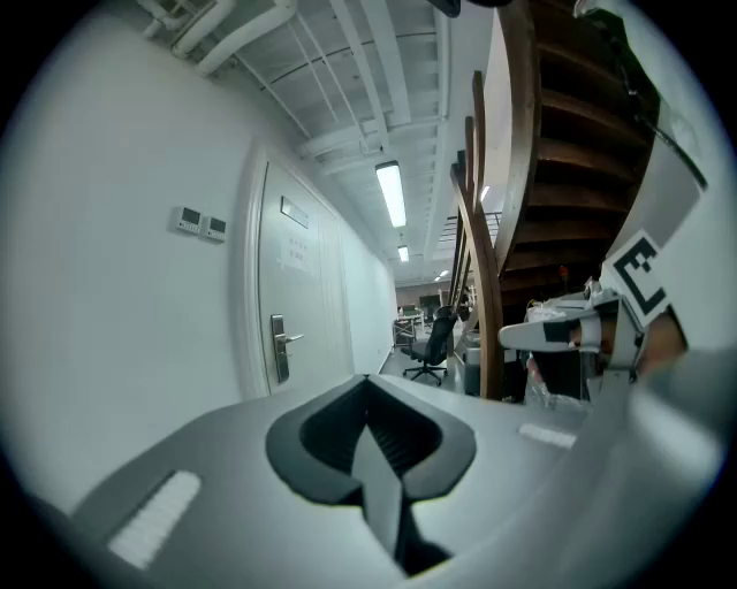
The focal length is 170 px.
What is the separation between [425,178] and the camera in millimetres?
1710

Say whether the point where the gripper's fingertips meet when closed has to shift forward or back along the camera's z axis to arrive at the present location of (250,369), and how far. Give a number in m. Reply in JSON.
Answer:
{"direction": "forward", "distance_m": 0.468}

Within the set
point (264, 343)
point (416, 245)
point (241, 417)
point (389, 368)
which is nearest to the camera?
point (241, 417)

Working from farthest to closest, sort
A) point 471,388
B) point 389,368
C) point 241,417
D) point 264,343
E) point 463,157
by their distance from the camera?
point 389,368
point 471,388
point 463,157
point 264,343
point 241,417

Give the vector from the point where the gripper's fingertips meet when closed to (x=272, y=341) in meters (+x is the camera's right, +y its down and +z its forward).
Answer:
(-0.444, 0.160, 0.616)

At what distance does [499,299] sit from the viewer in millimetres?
1121

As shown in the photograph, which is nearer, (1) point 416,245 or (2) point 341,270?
(2) point 341,270

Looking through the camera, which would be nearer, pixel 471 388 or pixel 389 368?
pixel 471 388

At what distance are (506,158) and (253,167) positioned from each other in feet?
7.855

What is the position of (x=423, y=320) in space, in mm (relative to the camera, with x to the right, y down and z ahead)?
(1227, 568, 3712)

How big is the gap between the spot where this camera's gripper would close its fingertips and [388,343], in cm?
343.3

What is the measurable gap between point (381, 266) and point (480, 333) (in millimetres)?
2513

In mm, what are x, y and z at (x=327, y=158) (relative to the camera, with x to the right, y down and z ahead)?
(-361, -1241, 1318)

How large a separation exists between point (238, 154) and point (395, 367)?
307.1 cm

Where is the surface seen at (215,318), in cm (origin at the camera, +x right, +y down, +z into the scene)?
(-52.7, 8.2, 49.0)

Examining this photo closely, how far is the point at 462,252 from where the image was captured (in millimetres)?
1676

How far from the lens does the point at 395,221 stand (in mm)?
2072

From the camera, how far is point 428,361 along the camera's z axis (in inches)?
80.95

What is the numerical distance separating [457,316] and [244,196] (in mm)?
2293

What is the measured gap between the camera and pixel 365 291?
227.5cm

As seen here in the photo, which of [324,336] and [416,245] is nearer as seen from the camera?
[324,336]

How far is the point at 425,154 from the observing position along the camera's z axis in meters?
1.353

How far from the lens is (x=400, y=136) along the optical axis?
45.02 inches

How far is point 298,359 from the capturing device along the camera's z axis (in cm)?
88.5

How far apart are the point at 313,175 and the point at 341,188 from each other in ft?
2.066

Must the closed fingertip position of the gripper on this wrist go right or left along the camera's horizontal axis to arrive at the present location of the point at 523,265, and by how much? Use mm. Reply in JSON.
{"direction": "right", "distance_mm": 1154}

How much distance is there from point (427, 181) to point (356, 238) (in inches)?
43.69
